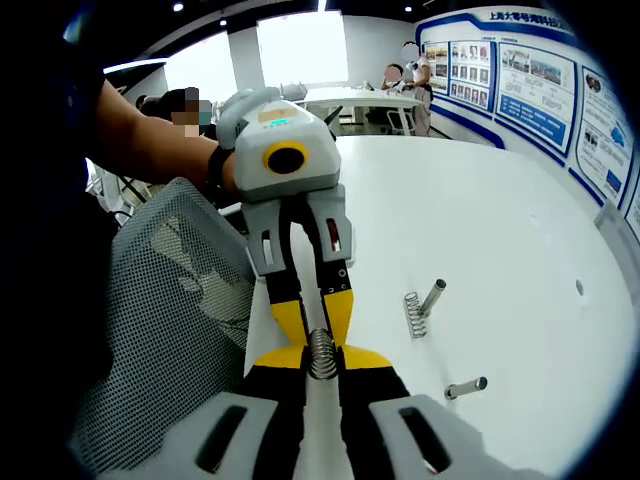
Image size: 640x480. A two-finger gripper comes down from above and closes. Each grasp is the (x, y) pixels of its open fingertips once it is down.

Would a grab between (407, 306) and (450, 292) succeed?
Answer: Yes

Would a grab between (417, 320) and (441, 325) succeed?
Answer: No

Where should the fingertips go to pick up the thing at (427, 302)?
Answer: [[406, 292], [454, 306]]

